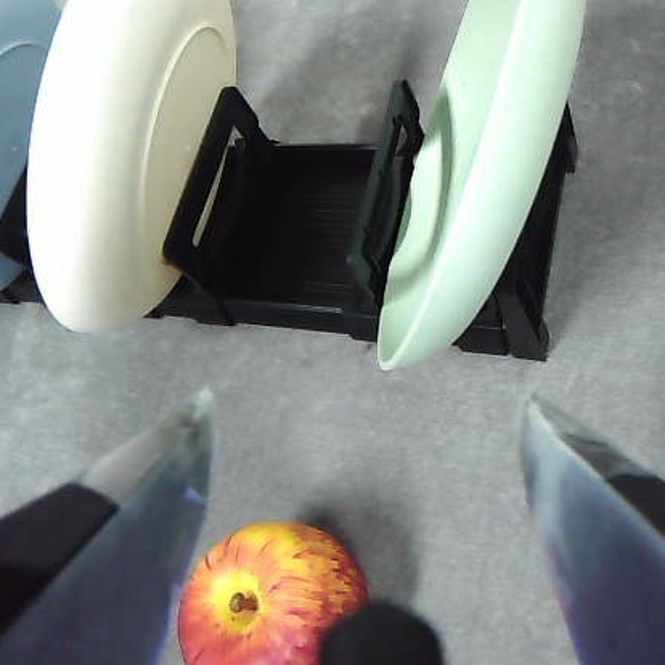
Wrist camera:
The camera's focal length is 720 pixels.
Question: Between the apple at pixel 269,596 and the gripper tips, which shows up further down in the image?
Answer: the apple at pixel 269,596

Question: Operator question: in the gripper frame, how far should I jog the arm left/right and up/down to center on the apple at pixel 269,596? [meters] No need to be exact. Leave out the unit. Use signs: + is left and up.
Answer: +0.04, -0.14

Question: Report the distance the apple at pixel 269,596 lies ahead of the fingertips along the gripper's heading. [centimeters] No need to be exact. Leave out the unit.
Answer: 10

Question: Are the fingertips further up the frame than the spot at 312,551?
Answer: yes

